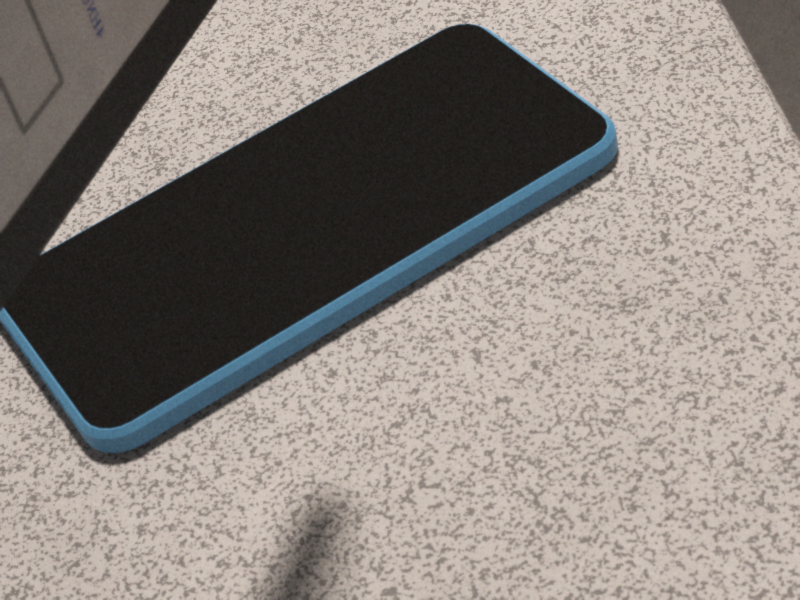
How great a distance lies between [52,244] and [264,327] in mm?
84

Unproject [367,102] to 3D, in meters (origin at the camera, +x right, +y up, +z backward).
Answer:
(-0.009, 0.054, -0.488)

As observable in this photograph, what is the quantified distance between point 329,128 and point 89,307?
8.3 cm

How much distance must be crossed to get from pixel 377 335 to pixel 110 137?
5.23 inches

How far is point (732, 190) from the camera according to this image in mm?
445

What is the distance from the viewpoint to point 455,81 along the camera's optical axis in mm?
487

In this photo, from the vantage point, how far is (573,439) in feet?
1.307

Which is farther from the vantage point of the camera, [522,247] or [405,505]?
[522,247]

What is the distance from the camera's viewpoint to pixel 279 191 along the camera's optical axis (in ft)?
1.539

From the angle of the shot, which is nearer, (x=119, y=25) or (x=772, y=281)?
(x=119, y=25)

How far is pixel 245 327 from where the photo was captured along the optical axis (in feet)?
1.427

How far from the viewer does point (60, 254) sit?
470 millimetres

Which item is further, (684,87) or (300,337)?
(684,87)

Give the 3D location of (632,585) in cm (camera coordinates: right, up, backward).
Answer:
(4.8, -5.9, -36.7)

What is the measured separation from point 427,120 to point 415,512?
0.415 feet

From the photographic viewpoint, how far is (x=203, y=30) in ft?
1.788

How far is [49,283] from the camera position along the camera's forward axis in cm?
46.2

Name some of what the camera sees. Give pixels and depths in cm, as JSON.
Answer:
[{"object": "phone", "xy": [298, 231], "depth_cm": 45.6}]
